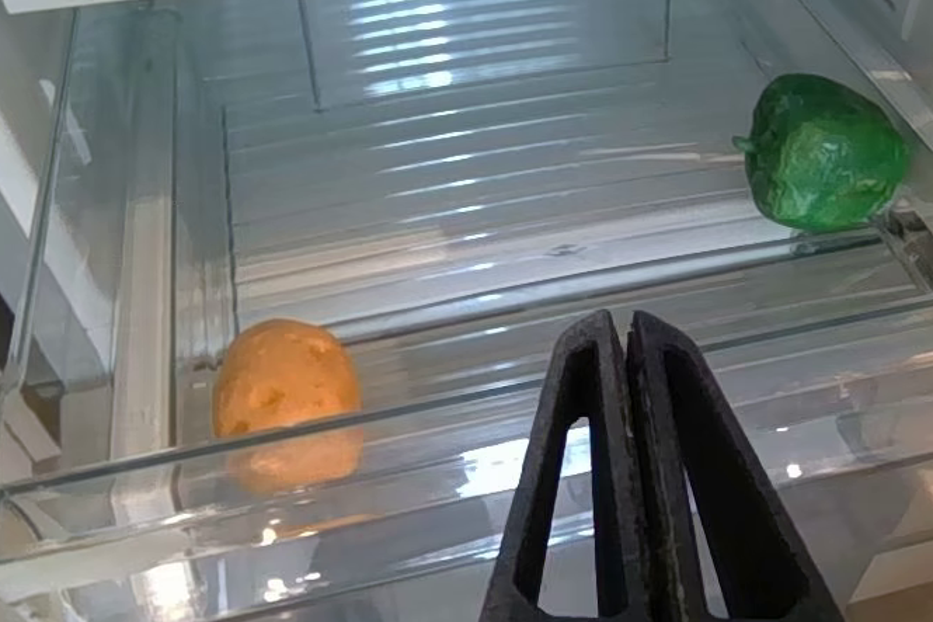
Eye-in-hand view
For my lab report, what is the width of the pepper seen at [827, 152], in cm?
8.5 cm
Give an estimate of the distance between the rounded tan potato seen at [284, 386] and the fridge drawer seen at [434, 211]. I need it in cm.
20.1 cm
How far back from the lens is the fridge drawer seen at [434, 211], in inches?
20.9 in
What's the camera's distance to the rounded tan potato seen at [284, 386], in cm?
36.2 cm
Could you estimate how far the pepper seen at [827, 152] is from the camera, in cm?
46.1 cm
